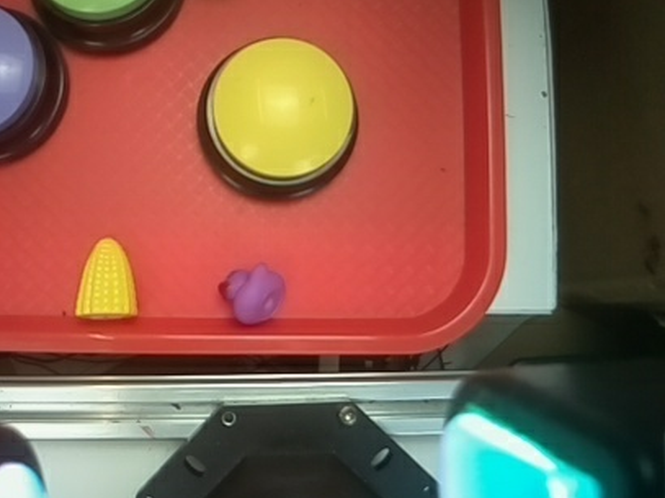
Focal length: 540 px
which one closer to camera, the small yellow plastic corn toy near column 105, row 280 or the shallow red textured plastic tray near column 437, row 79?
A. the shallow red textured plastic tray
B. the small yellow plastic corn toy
B
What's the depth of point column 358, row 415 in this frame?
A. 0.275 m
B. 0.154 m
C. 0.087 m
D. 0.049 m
A
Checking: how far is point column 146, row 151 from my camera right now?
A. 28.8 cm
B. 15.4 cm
A
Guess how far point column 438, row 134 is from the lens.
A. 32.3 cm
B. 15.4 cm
A
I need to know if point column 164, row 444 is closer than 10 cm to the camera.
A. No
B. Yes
A
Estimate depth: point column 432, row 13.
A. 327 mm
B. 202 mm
A
